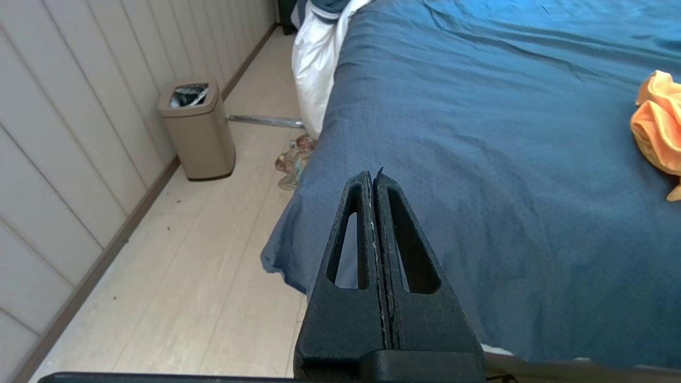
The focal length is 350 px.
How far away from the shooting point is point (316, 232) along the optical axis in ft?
1.268

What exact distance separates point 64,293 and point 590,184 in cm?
110.4

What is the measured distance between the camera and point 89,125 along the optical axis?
2.789 ft

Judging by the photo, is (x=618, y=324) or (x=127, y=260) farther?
(x=127, y=260)

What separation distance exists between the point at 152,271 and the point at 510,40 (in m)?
1.006

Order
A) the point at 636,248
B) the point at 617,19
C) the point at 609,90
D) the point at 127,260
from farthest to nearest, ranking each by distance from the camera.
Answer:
the point at 127,260 → the point at 617,19 → the point at 609,90 → the point at 636,248

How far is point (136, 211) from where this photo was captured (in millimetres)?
1036

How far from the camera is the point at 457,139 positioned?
1.326ft

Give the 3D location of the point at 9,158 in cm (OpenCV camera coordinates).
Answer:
(-67.1, -7.7, 69.2)

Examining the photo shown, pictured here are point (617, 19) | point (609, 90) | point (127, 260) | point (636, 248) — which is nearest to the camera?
point (636, 248)

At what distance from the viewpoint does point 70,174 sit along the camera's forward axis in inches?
32.24

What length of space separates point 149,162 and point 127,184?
112 mm

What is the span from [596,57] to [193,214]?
1.059 meters

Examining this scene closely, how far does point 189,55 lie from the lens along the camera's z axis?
122.8 cm

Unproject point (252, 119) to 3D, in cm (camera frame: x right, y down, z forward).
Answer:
(-35.8, -31.1, 139.3)

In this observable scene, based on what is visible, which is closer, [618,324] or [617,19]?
[618,324]

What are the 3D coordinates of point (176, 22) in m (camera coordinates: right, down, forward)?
(-0.547, -0.579, 1.135)

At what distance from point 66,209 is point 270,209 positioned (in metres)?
0.511

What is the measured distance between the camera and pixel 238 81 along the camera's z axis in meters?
1.631

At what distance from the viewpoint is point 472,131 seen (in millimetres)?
417

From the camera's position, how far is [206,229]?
1.028 metres

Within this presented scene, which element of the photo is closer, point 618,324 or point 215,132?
point 618,324

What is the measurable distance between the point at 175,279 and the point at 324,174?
0.718 m
